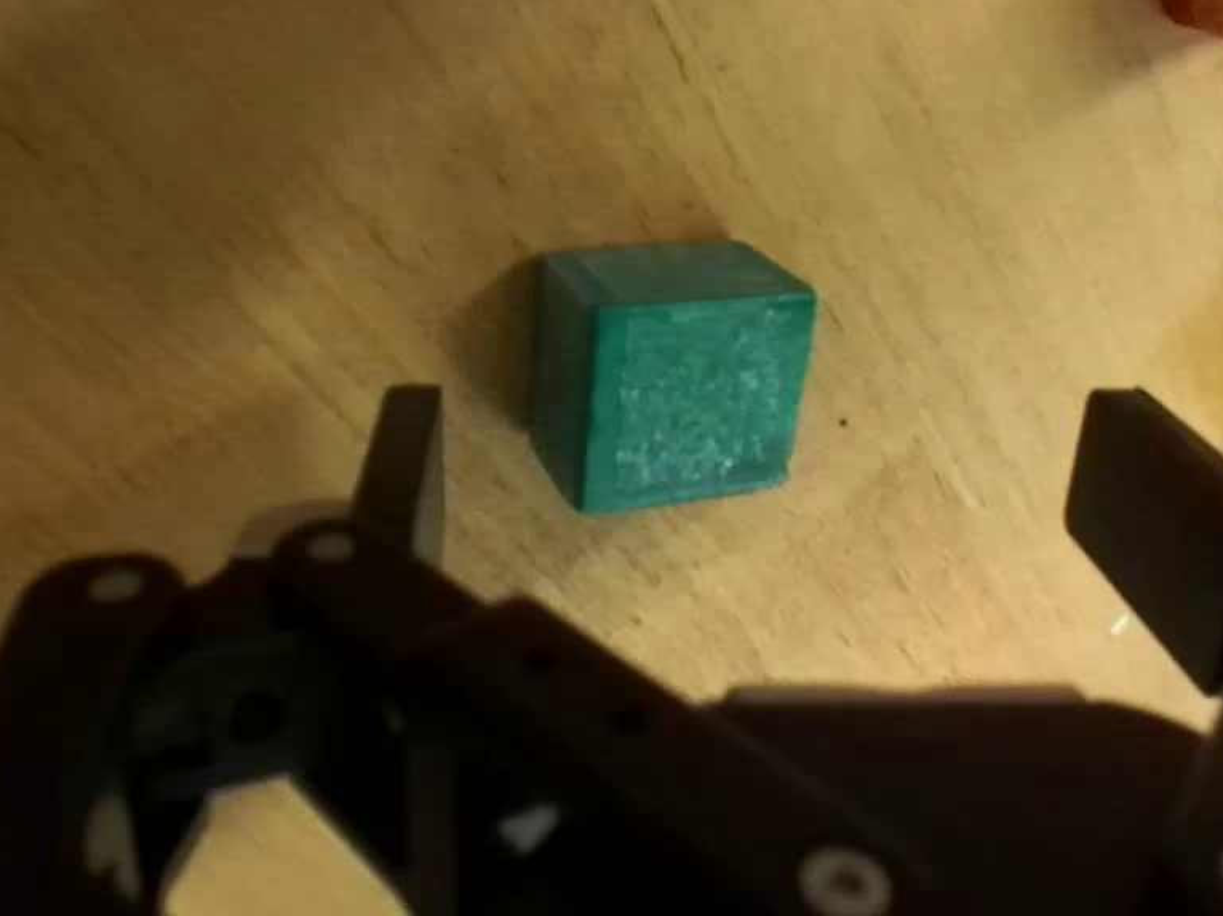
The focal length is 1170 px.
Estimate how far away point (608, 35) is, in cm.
16.7
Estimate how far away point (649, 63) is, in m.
0.170
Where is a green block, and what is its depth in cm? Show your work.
Position in the image: (705, 398)
Opposite edges: (530, 383), (808, 371)
Apparent size = sqrt((808 - 530)**2 + (383 - 371)**2) = 278 px
Real size ~ 4.1 cm
Distance = focal length * real size / apparent size = 1170 * 4.1 / 278 = 17.3 cm
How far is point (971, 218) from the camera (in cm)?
19.9
